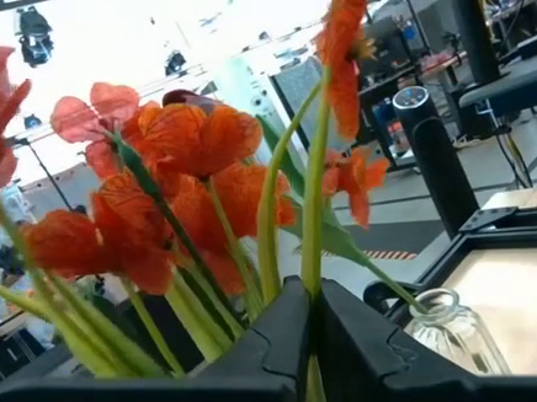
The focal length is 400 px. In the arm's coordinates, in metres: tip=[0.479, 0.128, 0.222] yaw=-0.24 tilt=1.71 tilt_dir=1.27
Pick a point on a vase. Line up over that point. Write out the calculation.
Vase: at (448, 327)
Going straight down, the gripper lands: below the picture
Offset right in the picture ≈ 0.065 m
Offset up in the picture ≈ 0.162 m
Picture right, in the arm's axes = (cos(yaw), sin(yaw)) = (cos(-0.24), sin(-0.24)) = (0.971, -0.238)
Picture up, in the arm's axes = (-sin(yaw), cos(yaw)) = (0.238, 0.971)
Move = offset right × picture right + offset up × picture up = 0.065 × (0.971, -0.238) + 0.162 × (0.238, 0.971) = (0.102, 0.142) m
Goal = tip + move = (0.479, 0.128) + (0.102, 0.142) = (0.581, 0.270) m
Length of the move = √(0.102² + 0.142²) = 0.175 m
Already lined up (within 0.02 m)? 0.175 ≥ 0.02, so no
